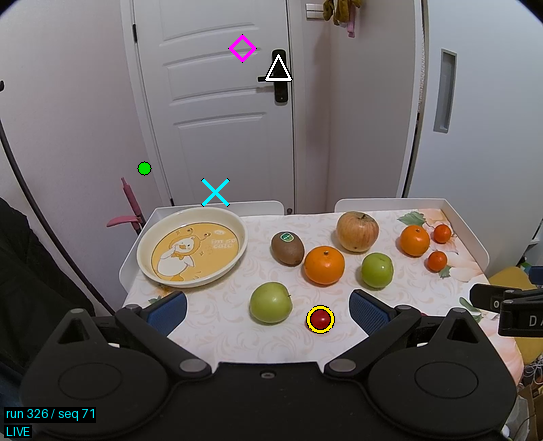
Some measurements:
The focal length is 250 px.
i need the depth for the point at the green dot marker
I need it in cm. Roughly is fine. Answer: 126 cm.
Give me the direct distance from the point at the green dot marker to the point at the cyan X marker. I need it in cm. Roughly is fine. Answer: 45 cm.
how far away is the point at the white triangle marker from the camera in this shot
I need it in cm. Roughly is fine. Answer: 101 cm.
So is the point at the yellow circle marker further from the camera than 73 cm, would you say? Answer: No.
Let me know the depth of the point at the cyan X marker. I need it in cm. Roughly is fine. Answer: 148 cm.
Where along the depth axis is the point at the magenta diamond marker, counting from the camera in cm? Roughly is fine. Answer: 96 cm.
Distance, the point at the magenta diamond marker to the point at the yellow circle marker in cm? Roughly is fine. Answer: 121 cm.
